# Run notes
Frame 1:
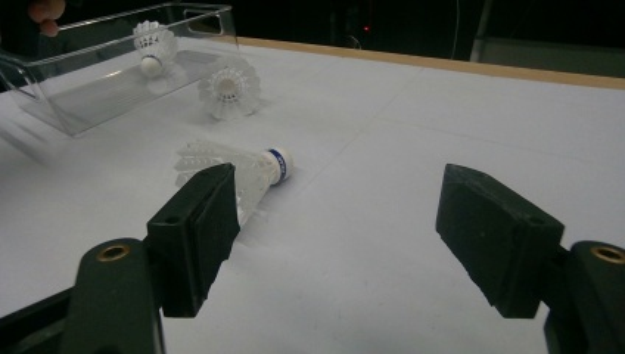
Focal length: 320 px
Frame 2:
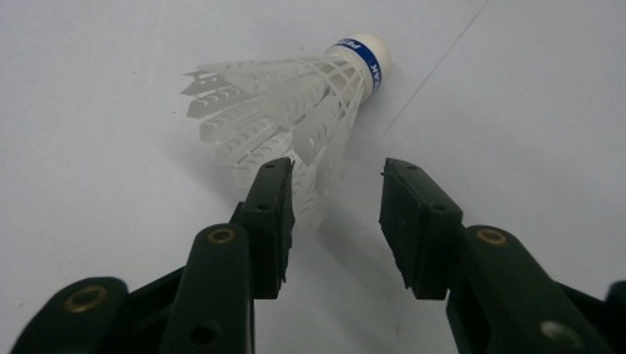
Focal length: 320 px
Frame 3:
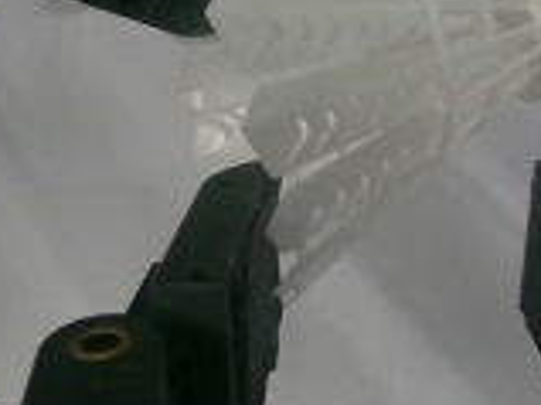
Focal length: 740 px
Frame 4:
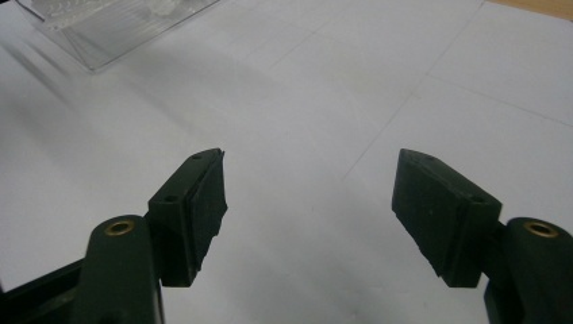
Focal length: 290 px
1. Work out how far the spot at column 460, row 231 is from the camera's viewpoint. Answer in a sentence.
The depth is 2.9 inches.
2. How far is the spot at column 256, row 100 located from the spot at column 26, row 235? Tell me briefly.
Roughly 7.2 inches in a straight line.
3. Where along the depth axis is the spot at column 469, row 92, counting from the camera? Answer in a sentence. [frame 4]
The camera is 9.2 inches from the spot at column 469, row 92.
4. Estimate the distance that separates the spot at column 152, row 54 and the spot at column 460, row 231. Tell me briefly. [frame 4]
~12.2 inches
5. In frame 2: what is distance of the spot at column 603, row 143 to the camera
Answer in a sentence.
I'd say 5.3 inches.
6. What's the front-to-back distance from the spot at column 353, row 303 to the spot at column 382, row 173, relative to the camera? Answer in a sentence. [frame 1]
The gap is 3.2 inches.
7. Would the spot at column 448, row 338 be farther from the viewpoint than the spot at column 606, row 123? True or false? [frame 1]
false
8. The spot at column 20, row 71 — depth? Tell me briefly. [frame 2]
Close to 6.0 inches.
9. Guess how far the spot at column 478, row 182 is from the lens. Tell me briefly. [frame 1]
Estimated at 3.4 inches.
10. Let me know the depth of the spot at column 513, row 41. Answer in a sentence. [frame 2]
The spot at column 513, row 41 sits about 5.9 inches away.
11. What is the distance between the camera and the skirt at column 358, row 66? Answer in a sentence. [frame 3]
I'd estimate 3.9 inches.
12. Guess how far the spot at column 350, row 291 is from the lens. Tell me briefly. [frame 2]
4.9 inches.
